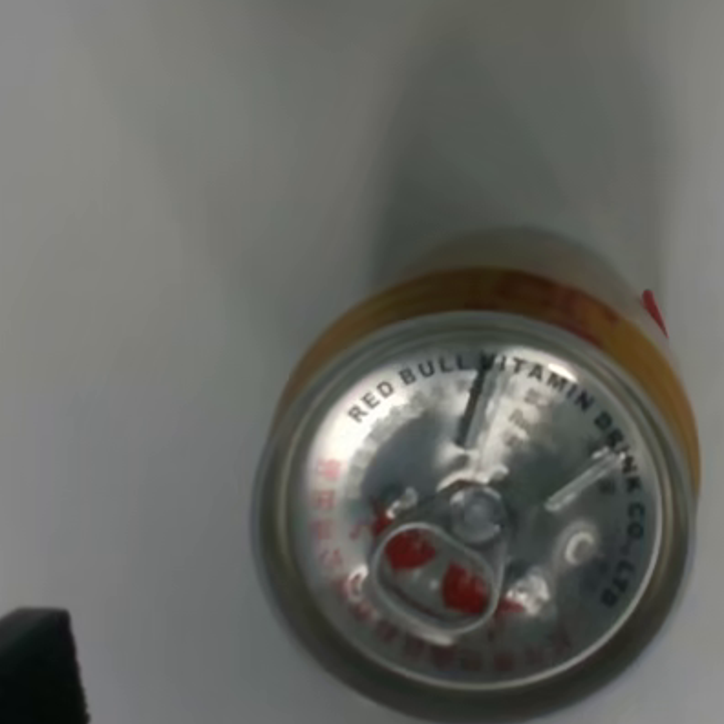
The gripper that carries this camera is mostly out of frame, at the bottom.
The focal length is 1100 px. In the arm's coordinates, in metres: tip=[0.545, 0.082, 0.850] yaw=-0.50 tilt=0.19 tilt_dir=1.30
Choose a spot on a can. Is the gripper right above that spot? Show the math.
Can: pixel (476, 498)
Going straight down, the gripper lands at: (562, 595)
Gap right in the image ≈ -0.011 m
Gap up in the image ≈ 0.014 m
Image right, in the arm's axes = (cos(yaw), sin(yaw)) = (cos(-0.50), sin(-0.50)) = (0.878, -0.479)
Image up, in the arm's axes = (-sin(yaw), cos(yaw)) = (0.479, 0.878)
Move = gap right · image right + gap up · image up = -0.011 · (0.878, -0.479) + 0.014 · (0.479, 0.878) = (-0.003, 0.018) m
Target = tip + move = (0.545, 0.082) + (-0.003, 0.018) = (0.542, 0.100) m
Distance to move = √((-0.003)² + 0.018²) = 0.018 m
Lined up (within 0.02 m)? 0.018 < 0.02, so yes
